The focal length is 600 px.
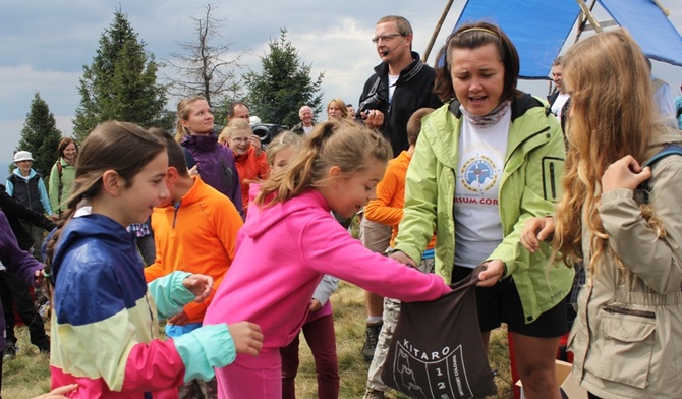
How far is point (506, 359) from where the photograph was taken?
4426 millimetres

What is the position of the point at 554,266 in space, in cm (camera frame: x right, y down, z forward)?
(89, 28, 252)

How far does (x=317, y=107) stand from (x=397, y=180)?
19.8m

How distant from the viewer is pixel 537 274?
2502mm

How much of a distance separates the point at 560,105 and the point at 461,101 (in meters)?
3.98

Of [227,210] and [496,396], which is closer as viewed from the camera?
[227,210]

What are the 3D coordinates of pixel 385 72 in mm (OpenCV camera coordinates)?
(365, -1046, 4965)

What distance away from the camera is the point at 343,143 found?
88.8 inches

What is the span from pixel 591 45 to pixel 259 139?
4854 mm

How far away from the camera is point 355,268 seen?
2035 millimetres

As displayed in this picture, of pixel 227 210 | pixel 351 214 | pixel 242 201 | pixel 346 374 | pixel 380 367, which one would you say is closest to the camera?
pixel 351 214

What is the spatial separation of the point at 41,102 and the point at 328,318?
27.9 metres

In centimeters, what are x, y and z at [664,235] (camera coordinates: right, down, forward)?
(96, 11, 178)

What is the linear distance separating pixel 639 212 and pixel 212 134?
4286 millimetres

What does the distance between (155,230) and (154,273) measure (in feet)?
0.78

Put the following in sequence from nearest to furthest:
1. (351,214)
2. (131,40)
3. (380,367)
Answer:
(351,214) → (380,367) → (131,40)

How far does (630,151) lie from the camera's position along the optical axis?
1940 mm

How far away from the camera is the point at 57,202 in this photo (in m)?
10.2

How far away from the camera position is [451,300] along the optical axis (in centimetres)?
220

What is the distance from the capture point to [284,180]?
7.35 ft

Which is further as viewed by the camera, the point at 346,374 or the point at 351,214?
the point at 346,374

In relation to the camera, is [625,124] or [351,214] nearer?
[625,124]

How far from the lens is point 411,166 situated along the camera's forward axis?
274cm
